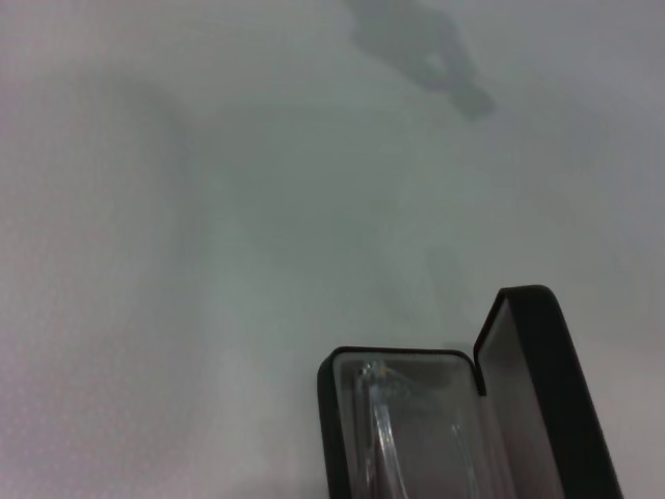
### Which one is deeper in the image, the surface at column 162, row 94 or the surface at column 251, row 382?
surface at column 162, row 94

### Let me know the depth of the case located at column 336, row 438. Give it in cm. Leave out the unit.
21.6

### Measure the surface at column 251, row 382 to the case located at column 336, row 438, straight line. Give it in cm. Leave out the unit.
3.5

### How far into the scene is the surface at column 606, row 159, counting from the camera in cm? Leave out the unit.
37.6

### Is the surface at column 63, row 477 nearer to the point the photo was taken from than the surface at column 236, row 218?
yes

